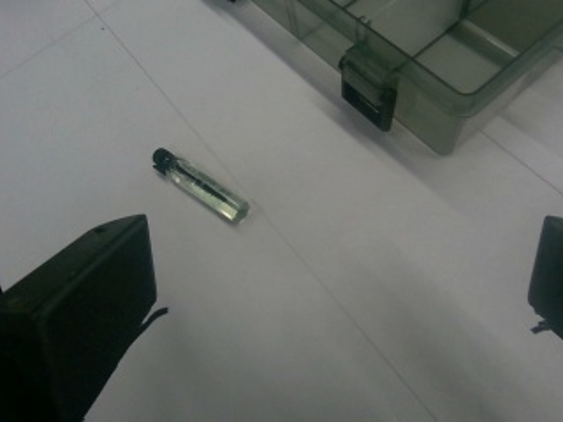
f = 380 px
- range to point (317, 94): 18.0 cm
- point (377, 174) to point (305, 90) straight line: 5.6 cm
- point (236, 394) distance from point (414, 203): 9.9 cm
